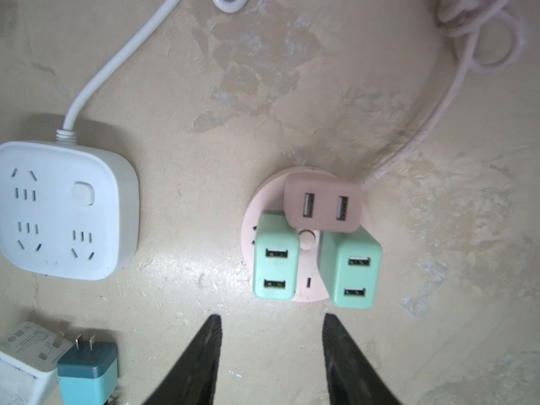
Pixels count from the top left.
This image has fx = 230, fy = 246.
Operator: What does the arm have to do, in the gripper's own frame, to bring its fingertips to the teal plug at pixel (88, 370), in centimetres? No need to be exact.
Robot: Using the gripper's own axes, the move from the fingertips to the teal plug at pixel (88, 370) is 16 centimetres to the left, 13 centimetres down and 6 centimetres forward.
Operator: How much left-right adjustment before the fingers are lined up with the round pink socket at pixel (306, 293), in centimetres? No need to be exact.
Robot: Roughly 3 centimetres to the right.
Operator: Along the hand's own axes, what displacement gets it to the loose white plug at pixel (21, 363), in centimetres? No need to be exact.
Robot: Move 22 centimetres to the left, 12 centimetres down and 6 centimetres forward.
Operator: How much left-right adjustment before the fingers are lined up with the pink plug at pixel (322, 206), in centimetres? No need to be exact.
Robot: Roughly 3 centimetres to the right.
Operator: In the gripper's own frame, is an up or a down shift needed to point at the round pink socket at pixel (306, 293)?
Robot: You'd move down.
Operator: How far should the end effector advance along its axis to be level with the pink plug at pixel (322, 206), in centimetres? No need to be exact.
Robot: 5 centimetres.
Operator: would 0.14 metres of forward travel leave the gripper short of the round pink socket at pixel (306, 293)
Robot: Nope
